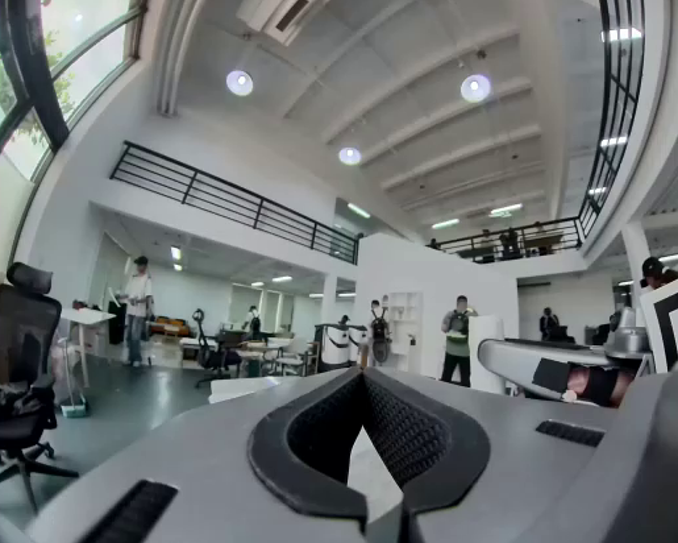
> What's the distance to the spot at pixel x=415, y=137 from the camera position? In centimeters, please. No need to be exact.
Its depth is about 496 centimeters.
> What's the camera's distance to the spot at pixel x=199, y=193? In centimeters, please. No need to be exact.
Depth: 358 centimeters.
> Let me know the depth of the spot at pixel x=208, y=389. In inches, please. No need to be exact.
It's roughly 97 inches from the lens.
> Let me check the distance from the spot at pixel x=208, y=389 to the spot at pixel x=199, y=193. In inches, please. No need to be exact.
Just about 144 inches.
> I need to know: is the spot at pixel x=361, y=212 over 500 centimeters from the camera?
yep
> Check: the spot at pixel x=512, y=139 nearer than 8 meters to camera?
yep
